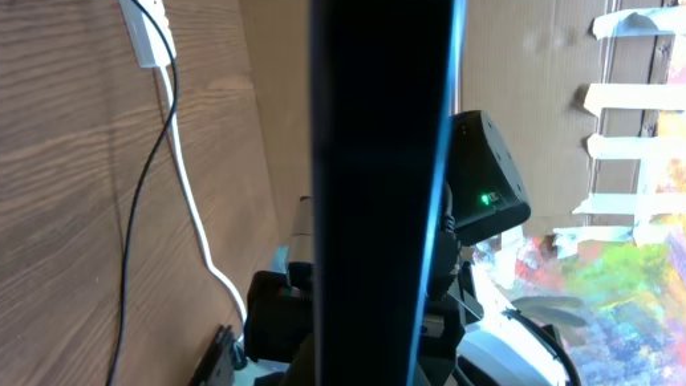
Input: Tell me which of the spot at pixel (511, 289) and the spot at pixel (228, 130) sits nearer to the lens.
Output: spot at pixel (228, 130)
Input: Is the spot at pixel (556, 308) set back farther from the camera than the spot at pixel (254, 194)?
Output: yes
Input: The spot at pixel (556, 308) and the spot at pixel (511, 289): distance in cm? Number only.
Output: 13.7
Input: depth of the spot at pixel (104, 333)
Measure in cm. Number only.
Output: 42.7
Input: Is the spot at pixel (279, 228) nearer to the camera than the spot at pixel (128, 96), or the other way round?
Output: spot at pixel (128, 96)
Input: If you stretched a string from the spot at pixel (128, 96) straight to the spot at pixel (279, 228), how long would it be in cm? Number only.
Output: 61.5
